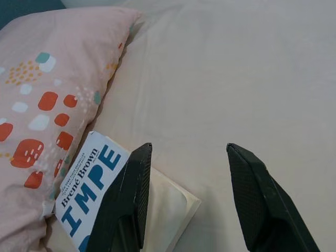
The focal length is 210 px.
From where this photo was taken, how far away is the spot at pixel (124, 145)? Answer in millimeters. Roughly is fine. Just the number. 330
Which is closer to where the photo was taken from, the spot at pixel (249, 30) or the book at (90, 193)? book at (90, 193)
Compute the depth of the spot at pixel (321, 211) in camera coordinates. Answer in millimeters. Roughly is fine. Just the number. 183
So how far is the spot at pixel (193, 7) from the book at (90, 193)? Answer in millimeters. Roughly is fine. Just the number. 465
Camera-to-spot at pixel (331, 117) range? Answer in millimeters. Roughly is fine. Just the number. 228
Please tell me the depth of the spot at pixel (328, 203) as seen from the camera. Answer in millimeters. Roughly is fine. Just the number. 185
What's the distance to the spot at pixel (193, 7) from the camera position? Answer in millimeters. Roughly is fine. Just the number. 508
